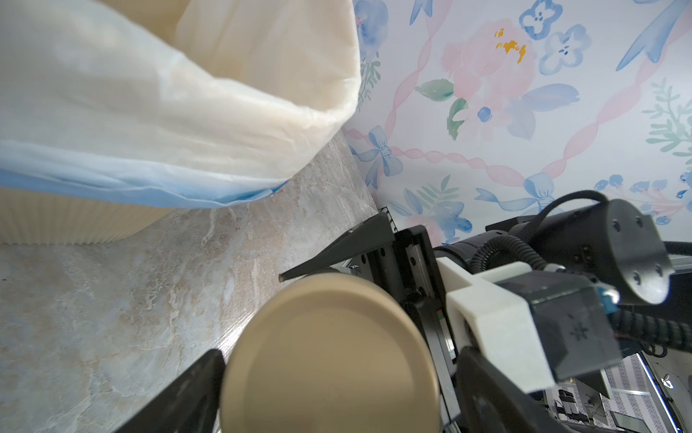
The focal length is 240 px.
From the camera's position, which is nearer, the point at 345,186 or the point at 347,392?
the point at 347,392

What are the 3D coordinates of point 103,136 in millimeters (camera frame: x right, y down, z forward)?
(-68, -23, 69)

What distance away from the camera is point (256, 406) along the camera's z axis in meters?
0.081

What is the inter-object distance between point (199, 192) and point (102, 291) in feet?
0.807

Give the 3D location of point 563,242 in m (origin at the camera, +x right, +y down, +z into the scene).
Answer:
(0.144, 0.013, 0.156)

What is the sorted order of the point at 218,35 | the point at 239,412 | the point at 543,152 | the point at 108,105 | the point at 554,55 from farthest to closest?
the point at 543,152 → the point at 554,55 → the point at 218,35 → the point at 239,412 → the point at 108,105

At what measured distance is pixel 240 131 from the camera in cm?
7.9

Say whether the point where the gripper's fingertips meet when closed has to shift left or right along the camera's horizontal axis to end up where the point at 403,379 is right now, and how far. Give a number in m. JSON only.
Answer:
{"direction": "right", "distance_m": 0.021}

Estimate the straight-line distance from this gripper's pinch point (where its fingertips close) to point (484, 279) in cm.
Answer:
8.0

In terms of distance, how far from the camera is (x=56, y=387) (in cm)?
21.1

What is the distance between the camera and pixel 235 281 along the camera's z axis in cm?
35.2

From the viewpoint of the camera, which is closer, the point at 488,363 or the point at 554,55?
the point at 488,363

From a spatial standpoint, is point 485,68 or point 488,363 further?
point 485,68

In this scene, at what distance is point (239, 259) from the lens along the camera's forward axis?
36.2cm

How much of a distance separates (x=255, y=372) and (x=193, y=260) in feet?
0.941

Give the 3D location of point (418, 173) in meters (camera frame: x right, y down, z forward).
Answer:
(0.217, -0.124, 0.675)

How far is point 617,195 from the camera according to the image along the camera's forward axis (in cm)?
50.1

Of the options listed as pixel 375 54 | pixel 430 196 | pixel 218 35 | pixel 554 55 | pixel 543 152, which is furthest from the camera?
pixel 430 196

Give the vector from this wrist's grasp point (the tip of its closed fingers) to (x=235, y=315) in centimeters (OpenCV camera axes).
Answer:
(-14.9, 7.4, 24.6)

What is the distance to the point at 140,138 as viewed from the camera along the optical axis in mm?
75

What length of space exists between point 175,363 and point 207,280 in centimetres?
9.3

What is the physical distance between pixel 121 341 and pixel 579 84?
2.627 feet

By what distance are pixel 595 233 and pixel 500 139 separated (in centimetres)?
50.3

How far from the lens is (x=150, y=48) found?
50 millimetres

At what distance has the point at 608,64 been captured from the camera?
43.4 centimetres

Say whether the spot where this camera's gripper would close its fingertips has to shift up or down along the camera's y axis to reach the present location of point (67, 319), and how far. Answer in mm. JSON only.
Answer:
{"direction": "down", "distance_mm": 35}
